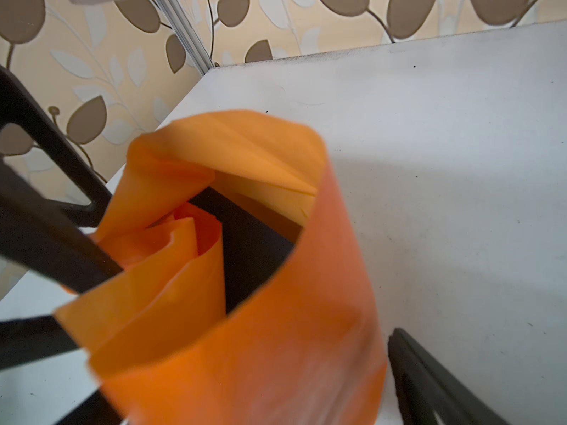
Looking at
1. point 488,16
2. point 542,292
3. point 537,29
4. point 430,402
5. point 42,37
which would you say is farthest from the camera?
point 42,37

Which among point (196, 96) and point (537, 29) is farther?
point (196, 96)

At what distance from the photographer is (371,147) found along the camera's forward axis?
0.290 metres

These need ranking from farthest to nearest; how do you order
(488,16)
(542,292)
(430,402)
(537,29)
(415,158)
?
1. (488,16)
2. (537,29)
3. (415,158)
4. (542,292)
5. (430,402)

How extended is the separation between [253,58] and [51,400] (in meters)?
0.673

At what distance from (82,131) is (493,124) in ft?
2.350

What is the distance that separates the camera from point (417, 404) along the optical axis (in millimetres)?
79

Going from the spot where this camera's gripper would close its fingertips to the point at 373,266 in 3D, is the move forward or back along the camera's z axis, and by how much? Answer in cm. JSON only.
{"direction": "forward", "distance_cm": 12.2}

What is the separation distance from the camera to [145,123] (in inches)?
24.05

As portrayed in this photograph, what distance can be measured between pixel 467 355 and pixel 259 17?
0.619 meters

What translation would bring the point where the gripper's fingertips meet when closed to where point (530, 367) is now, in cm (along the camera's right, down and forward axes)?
(15.6, 4.3, 5.5)

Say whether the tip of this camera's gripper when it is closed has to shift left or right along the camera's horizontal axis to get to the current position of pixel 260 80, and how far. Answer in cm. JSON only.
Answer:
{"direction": "left", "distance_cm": 4.6}

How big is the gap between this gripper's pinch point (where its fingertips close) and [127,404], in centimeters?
6.0

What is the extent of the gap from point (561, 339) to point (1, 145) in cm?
76.6

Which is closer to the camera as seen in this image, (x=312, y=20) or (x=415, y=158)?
(x=415, y=158)

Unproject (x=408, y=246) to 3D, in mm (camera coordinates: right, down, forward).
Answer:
(112, 28, 215)

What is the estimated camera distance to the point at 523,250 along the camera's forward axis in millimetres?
182

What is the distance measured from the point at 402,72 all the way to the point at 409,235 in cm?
25.1

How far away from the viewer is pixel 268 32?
519 millimetres

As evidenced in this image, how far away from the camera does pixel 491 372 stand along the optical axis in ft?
0.512

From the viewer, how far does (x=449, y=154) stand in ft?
0.808

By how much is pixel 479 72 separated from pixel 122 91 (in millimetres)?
687

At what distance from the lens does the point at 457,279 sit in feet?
0.617

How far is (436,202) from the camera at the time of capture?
0.226 m

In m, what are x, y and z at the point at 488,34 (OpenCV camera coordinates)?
(0.279, -0.228, 0.319)

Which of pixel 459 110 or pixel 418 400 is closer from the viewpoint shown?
pixel 418 400

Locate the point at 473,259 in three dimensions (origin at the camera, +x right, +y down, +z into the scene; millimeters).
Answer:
(152, 35, 191)
